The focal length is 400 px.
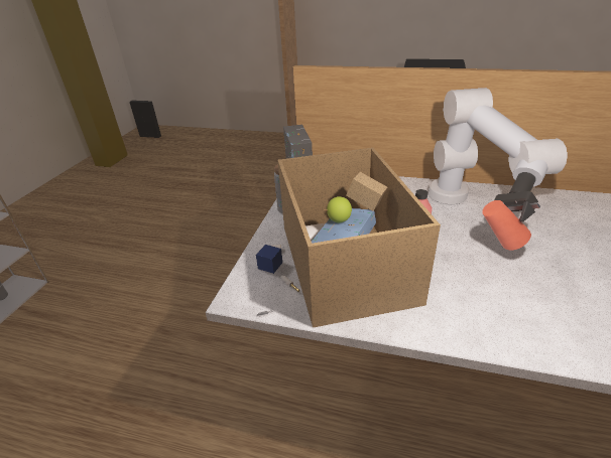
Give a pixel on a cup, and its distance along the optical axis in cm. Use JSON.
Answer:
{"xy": [506, 225], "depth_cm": 90.7}

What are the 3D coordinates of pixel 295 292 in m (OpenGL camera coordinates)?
(-0.022, -0.150, -0.941)

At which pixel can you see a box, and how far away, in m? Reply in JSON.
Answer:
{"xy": [366, 191], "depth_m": 0.942}

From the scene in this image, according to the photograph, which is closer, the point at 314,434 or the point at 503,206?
the point at 503,206

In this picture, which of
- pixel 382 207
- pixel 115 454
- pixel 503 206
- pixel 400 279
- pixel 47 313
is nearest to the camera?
pixel 400 279

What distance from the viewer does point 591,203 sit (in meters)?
1.187

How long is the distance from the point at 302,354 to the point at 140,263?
1.082m

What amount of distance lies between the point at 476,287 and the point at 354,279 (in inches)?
13.01

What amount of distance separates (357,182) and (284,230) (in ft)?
0.978

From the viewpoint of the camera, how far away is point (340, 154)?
1.048 metres

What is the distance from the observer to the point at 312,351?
5.354 ft

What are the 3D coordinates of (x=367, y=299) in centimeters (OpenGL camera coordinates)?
(13.1, -14.8, -83.6)

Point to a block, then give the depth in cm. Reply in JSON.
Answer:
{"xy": [269, 259], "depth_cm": 97.5}

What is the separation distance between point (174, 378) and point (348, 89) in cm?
126.5

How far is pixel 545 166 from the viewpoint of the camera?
0.970 m

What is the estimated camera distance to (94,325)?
5.931 ft

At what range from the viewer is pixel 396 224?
96.2 centimetres

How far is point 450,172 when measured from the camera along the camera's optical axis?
1.183 metres

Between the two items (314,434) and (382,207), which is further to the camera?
(314,434)

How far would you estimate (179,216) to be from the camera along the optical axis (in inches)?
99.18
